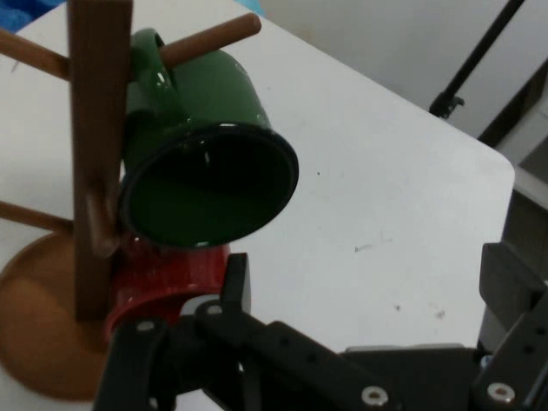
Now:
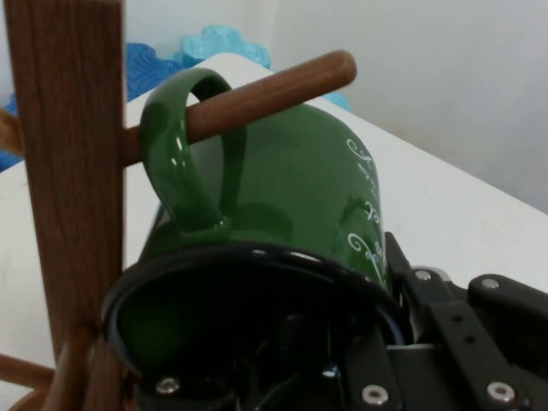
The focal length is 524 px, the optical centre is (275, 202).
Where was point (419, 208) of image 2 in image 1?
[321, 103]
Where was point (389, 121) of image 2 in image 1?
[299, 23]
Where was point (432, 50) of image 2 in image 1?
out of view
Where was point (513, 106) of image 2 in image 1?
[405, 13]
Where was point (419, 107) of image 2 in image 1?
[326, 11]
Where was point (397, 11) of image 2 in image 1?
out of view
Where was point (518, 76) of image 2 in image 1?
out of view
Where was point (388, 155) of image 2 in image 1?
[297, 58]
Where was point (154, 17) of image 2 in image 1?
out of view
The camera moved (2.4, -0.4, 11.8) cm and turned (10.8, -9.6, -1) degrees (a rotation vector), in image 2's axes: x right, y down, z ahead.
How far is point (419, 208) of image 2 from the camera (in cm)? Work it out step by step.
Same point in image 1: (321, 103)
Lens distortion: small
Without the rotation = (321, 103) rotated by (-10.8, 9.6, 1) degrees = (411, 203)
Shift in x = 411 - 419 = -8 px, too small to triangulate
Depth ≈ 56.2 cm
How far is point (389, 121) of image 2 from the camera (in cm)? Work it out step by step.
Same point in image 1: (299, 23)
Lens distortion: small
Without the rotation = (299, 23) rotated by (-10.8, 9.6, 1) degrees = (388, 127)
Shift in y = 127 - 121 = 6 px, too small to triangulate
Depth ≈ 104.7 cm
